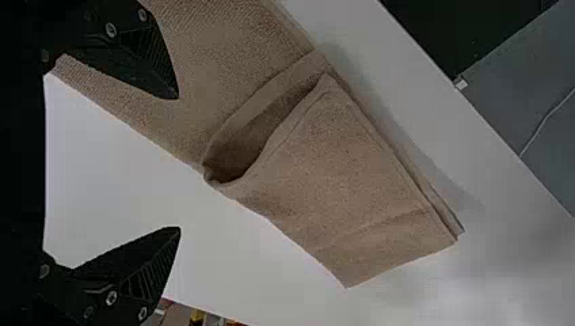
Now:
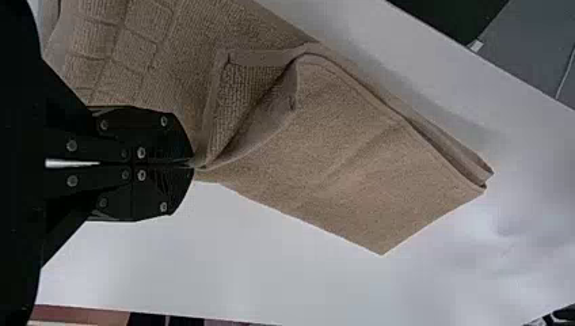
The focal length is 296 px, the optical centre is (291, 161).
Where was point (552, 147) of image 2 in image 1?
[486, 185]
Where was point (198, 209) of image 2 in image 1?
[104, 151]
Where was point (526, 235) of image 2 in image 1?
[445, 270]
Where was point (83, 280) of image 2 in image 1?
out of view
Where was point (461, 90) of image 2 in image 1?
[408, 95]
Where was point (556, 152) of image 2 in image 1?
[489, 192]
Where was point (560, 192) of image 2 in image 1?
[485, 234]
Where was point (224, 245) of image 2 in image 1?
[131, 200]
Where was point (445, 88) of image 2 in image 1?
[392, 88]
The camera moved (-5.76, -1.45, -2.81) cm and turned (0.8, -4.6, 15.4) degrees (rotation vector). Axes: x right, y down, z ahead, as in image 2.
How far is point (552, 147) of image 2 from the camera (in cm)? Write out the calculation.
Match in image 1: (486, 185)
Lens distortion: small
Without the rotation = (486, 185) rotated by (-0.8, 4.6, -15.4) degrees = (522, 132)
Parallax in x = 522 - 552 = -30 px
Pixels from centre = 522 - 291 = 231 px
Depth = (focal length · move right - pixels from centre · move ahead) / parallax = (296 · (-5.76) - 231 · (-2.81)) / (-30) = (-1704.96 - (-649.11)) / (-30) = -1055.85 / (-30) = 35.2 cm
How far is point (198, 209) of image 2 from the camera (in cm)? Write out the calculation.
Match in image 1: (104, 151)
Lens distortion: small
Without the rotation = (104, 151) rotated by (-0.8, 4.6, -15.4) degrees = (140, 200)
Parallax in x = 140 - 198 = -58 px
Pixels from centre = 140 - 291 = -151 px
Depth = (focal length · move right - pixels from centre · move ahead) / parallax = (296 · (-5.76) - (-151) · (-2.81)) / (-58) = (-1704.96 - 424.31) / (-58) = -2129.27 / (-58) = 36.7 cm
